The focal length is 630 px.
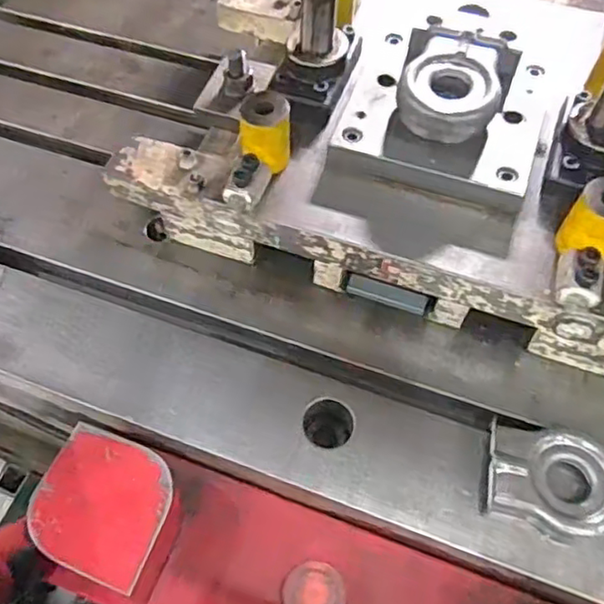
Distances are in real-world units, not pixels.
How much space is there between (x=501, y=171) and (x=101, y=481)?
0.49 m

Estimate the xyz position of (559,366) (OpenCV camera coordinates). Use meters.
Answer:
(0.266, 0.067, 0.667)

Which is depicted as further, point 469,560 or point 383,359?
point 383,359

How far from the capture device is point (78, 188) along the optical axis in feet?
2.48

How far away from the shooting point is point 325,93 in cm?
67.8

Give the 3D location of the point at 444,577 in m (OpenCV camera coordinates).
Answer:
(0.132, 0.257, 0.595)

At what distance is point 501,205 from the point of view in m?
0.62

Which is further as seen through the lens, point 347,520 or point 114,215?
point 114,215

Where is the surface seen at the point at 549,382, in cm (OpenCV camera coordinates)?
(25.3, 8.2, 66.0)

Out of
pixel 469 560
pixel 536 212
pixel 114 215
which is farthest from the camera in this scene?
pixel 114 215

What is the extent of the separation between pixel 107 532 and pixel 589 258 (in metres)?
0.50

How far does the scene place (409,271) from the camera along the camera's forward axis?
62.7 cm

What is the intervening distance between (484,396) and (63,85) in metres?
0.62

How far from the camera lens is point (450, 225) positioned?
2.101 ft

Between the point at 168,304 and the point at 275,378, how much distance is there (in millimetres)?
142

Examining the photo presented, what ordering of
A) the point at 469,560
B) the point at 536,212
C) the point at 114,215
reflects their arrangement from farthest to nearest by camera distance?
the point at 114,215 > the point at 536,212 > the point at 469,560

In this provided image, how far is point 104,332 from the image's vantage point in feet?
2.15

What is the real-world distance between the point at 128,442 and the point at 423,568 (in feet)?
0.99

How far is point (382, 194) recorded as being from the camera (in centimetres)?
64.0

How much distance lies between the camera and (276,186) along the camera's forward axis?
651 mm

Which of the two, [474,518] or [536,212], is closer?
[474,518]

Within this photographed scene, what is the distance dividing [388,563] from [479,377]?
20.9 centimetres

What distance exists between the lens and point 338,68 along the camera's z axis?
0.71 metres
